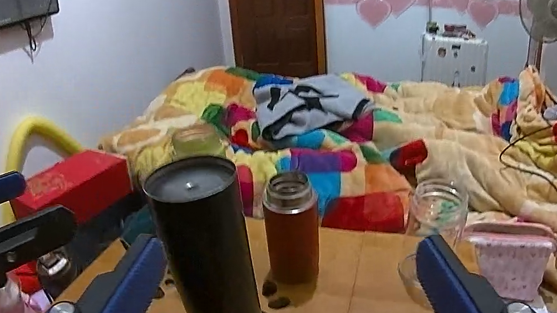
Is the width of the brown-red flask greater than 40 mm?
yes
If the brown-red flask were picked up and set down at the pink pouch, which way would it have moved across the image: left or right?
right
